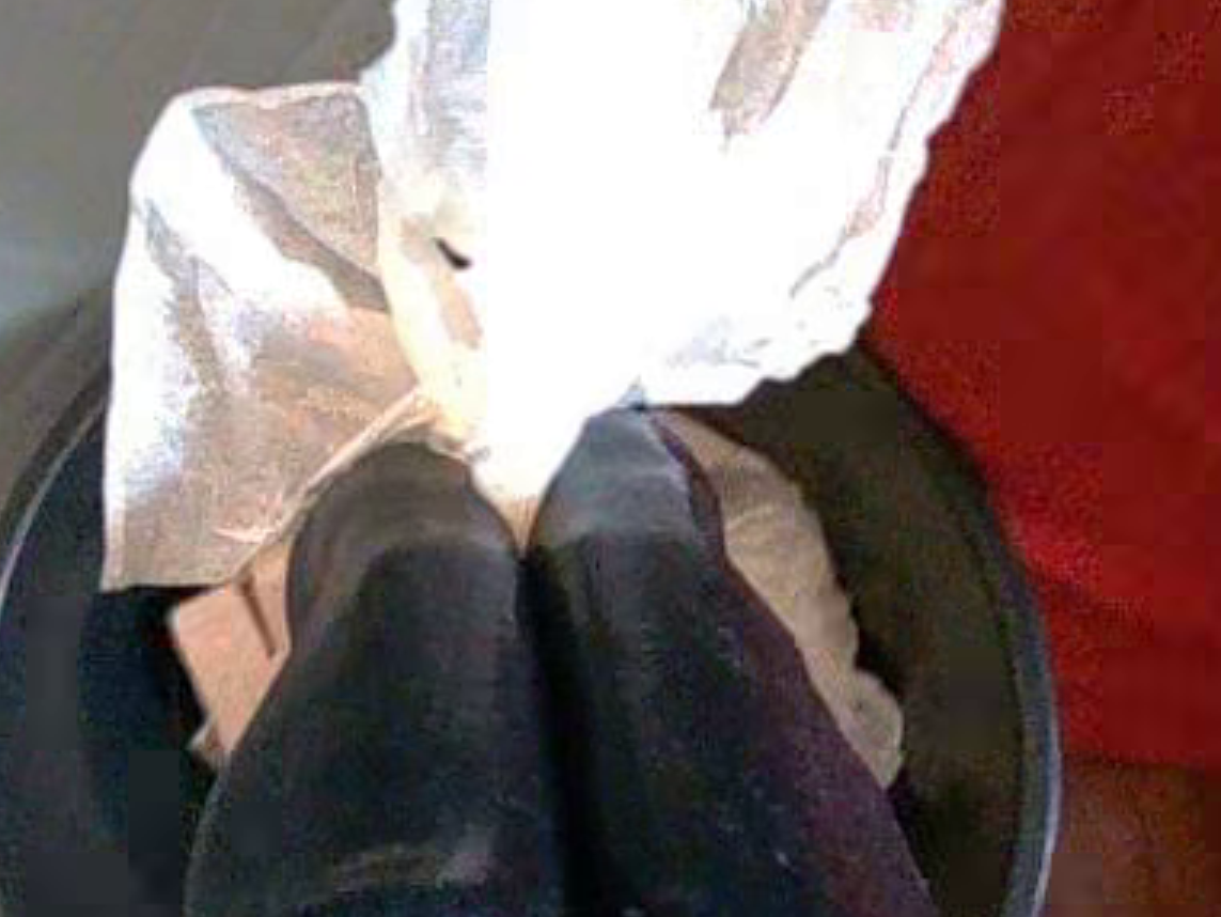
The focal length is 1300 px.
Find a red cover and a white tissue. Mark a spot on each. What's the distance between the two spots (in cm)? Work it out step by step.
Red cover: at (1196, 293), depth ≈ 23.0 cm
White tissue: at (620, 177), depth ≈ 9.0 cm
Gap across the image ≈ 12.0 cm
Depth gap = 23.0 - 9.0 = 14.0 cm
Straight-line distance = sqrt(gap across the image^2 + depth gap^2) = sqrt(12.0^2 + 14.0^2) = 18.4 cm
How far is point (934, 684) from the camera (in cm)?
39.4
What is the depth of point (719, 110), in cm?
9.6
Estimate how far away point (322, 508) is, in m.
0.088
